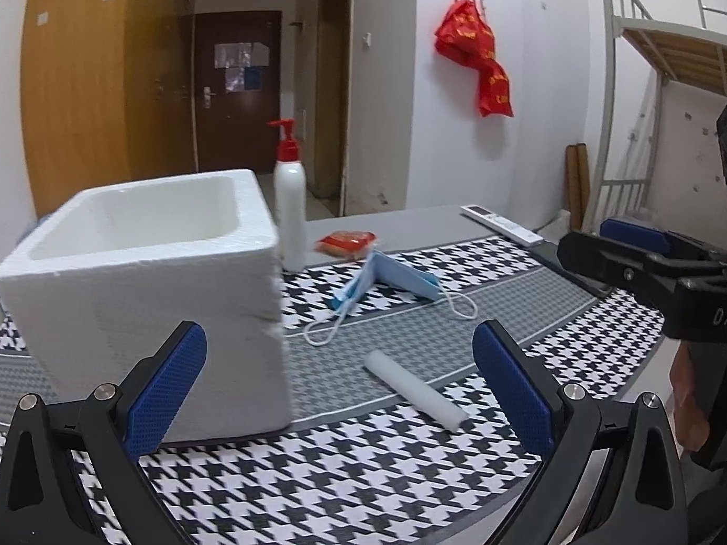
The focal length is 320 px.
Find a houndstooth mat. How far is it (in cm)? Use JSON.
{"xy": [336, 481], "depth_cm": 17.1}
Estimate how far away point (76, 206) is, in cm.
20.2
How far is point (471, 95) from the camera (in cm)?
141.1
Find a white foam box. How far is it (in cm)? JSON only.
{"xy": [147, 299], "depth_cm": 13.4}
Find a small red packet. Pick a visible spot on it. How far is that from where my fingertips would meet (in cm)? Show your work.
Where the fingertips would meet: at (337, 312), depth ≈ 13.1 cm
Small red packet: at (347, 242), depth ≈ 47.0 cm
Ahead = object depth - fingertip depth = 47.0 - 13.1 = 33.9 cm
Right of the fingertips ≈ 1.3 cm
Down from the fingertips ≈ -1.5 cm
Total distance = √(ahead² + right² + down²) = √(33.9² + 1.3² + (-1.5)²) = 34.0 cm
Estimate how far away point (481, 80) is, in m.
1.377
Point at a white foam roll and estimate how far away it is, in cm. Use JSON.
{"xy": [415, 389], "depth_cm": 23.8}
